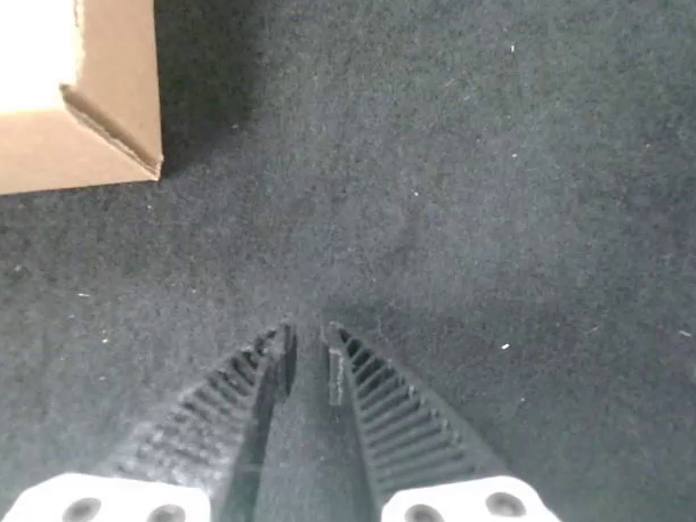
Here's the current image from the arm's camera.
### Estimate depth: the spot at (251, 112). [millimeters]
From where the picture was taken, the spot at (251, 112) is about 148 millimeters away.

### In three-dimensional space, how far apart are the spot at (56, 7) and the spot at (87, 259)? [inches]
The direct distance between the spot at (56, 7) and the spot at (87, 259) works out to 2.8 inches.

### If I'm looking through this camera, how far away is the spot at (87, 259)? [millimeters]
Relative to the camera, the spot at (87, 259) sits at a depth of 144 millimeters.

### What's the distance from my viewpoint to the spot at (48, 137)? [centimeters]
Looking through the camera, the spot at (48, 137) is about 10.4 centimeters away.

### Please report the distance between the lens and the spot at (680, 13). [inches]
The depth of the spot at (680, 13) is 5.9 inches.

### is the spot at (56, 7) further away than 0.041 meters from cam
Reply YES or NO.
YES

